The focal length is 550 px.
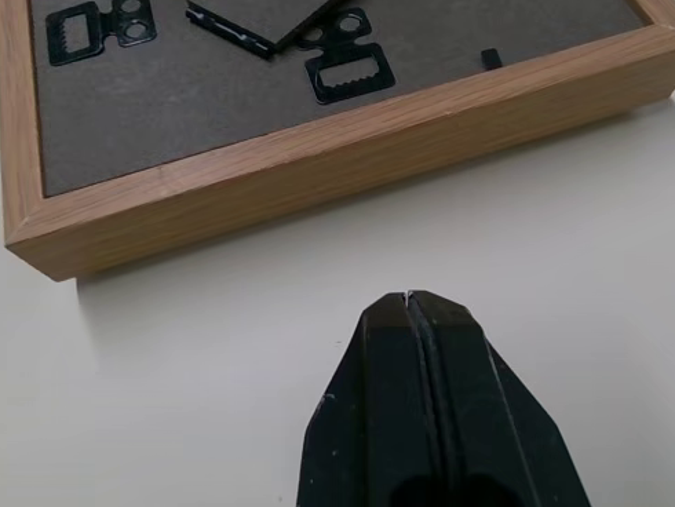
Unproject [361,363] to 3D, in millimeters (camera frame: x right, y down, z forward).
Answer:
(3, 15, 73)

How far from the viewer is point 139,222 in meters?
0.135

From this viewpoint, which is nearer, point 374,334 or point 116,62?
point 374,334

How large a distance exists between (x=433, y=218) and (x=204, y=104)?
2.69 inches

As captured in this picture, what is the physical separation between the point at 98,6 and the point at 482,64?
0.370 ft

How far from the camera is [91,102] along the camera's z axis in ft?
0.479

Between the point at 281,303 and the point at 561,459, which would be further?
the point at 281,303

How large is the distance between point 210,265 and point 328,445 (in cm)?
9.3

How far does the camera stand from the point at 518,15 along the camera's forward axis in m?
0.151

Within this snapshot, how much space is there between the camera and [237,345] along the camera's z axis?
0.451 feet

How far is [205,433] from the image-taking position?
0.421ft

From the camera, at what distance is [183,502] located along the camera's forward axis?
12.2 cm

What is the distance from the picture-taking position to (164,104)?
145 mm

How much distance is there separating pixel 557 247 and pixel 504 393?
84mm

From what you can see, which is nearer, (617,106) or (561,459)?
(561,459)

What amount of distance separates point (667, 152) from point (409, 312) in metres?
0.115

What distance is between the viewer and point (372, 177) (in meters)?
0.147

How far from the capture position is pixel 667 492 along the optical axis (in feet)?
0.365

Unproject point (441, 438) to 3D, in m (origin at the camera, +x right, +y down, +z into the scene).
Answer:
(0.012, 0.021, 0.061)

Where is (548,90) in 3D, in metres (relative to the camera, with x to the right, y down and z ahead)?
(0.055, -0.042, 0.139)

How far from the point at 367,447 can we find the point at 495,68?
115 millimetres
